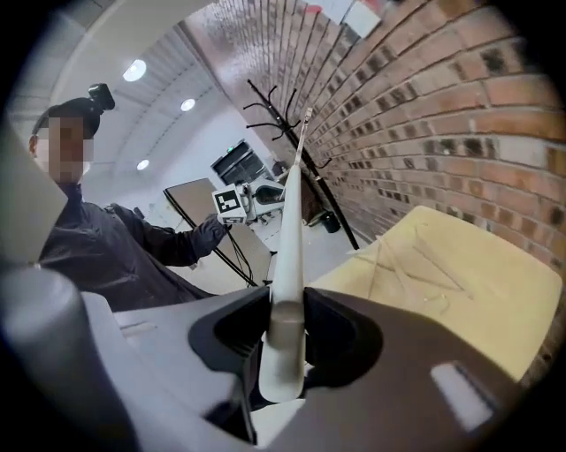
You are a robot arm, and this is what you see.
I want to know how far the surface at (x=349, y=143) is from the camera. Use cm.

approximately 64.9 centimetres

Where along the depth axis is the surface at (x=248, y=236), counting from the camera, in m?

approximately 2.184 metres

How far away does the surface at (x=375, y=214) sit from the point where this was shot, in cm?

approximately 89.2 centimetres

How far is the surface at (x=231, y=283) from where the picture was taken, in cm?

approximately 166.5 centimetres

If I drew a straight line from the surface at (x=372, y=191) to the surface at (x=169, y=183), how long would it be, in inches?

approximately 284.0 inches

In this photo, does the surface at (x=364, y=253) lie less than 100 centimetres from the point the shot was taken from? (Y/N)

Y

